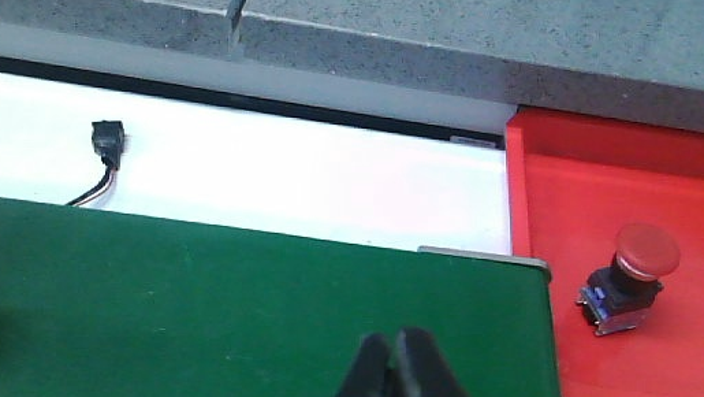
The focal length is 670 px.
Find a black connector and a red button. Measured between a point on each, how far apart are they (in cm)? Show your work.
Black connector: pixel (108, 134), depth ≈ 49.3 cm
Red button: pixel (648, 253), depth ≈ 39.8 cm
Gap in the image plane ≈ 36.5 cm
Depth gap = 49.3 − 39.8 = 9.5 cm
Total distance = √(gap in the image plane² + depth gap²) = √(36.5² + 9.5²) = 37.7 cm
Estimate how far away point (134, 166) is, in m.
0.496
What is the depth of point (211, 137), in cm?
52.8
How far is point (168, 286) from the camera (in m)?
0.351
